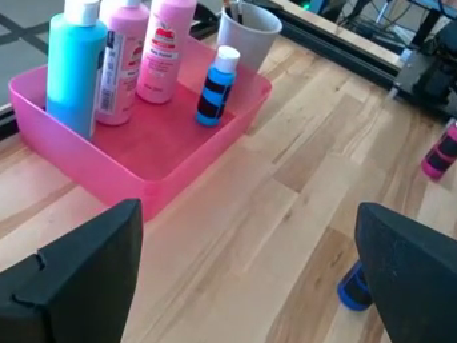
If I slice the image with a vertical cut through the gripper, which piece, right or left, would contain the blue tiny bottle seen at (79, 34)?
left

Rotate the picture 90 degrees anticlockwise: which edge, top or bottom, is the blue tiny bottle seen at (79, 34) now closer to?
bottom

